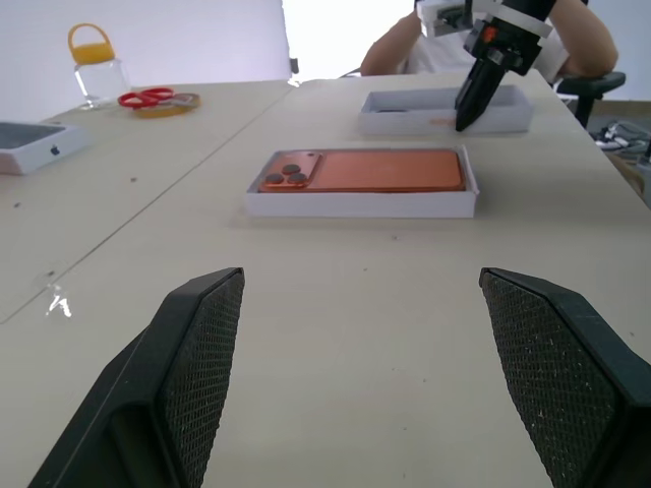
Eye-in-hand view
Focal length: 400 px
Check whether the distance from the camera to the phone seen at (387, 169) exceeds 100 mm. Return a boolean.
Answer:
True
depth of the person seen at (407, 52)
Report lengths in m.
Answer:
1.022 m
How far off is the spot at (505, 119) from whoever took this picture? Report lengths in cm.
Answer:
41.9 cm
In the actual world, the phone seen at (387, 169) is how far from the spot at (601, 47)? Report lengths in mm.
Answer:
874 mm
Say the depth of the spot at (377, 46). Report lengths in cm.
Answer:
102.6 cm
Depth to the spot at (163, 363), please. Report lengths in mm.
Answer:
62 mm
